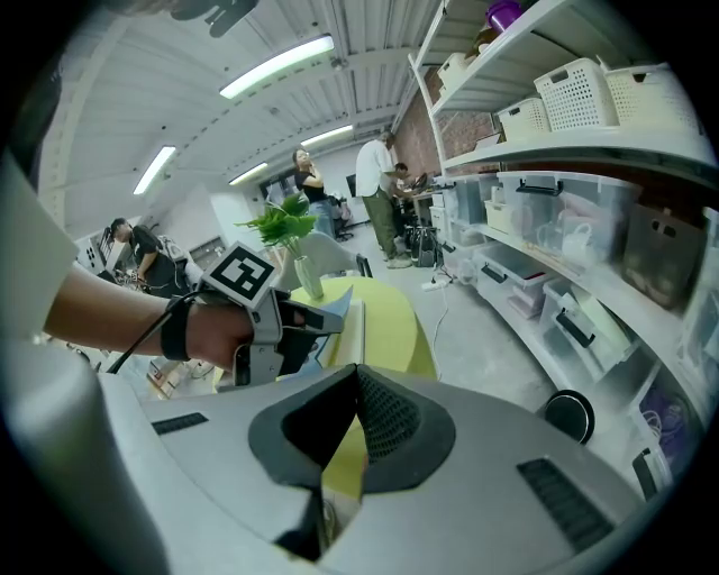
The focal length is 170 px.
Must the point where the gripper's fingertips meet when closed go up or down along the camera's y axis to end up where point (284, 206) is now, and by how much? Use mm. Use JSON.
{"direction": "up", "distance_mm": 240}

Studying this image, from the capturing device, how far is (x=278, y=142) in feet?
10.053

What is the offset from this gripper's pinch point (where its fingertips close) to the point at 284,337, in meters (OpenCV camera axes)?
(-0.087, 0.014, 0.090)

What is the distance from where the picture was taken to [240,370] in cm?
14.2

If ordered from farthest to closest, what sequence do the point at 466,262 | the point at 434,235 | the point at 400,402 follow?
1. the point at 434,235
2. the point at 466,262
3. the point at 400,402

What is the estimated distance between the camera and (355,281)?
20.58 inches

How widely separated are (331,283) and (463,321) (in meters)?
0.991

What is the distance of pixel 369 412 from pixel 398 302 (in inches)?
12.34

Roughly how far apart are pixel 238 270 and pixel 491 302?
121.0cm

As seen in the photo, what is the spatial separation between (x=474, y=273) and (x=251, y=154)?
16.411ft

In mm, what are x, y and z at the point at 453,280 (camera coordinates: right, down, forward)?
(872, -35, 1475)

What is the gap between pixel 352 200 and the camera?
16.505 feet

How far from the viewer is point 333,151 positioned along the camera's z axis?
13.813 feet

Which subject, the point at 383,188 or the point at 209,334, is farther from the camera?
the point at 383,188

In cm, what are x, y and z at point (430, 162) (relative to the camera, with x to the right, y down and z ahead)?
(122.4, -211.3, 245.0)

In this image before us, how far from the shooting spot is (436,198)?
1.733 metres

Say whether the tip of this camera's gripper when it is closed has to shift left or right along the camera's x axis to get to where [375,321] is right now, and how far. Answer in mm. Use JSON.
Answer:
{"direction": "right", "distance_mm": 39}

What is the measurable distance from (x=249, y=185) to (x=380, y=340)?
239.83 inches

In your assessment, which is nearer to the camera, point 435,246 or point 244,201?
point 435,246

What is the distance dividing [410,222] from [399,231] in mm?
503

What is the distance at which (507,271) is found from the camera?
0.637 metres

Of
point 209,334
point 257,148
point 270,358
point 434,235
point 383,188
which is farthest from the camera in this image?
point 257,148

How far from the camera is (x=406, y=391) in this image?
64 millimetres

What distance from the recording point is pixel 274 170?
419.3 cm

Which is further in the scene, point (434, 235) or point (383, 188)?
point (434, 235)

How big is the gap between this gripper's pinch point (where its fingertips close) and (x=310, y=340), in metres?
0.137

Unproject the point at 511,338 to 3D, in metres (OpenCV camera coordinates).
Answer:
(0.938, 0.339, 0.818)
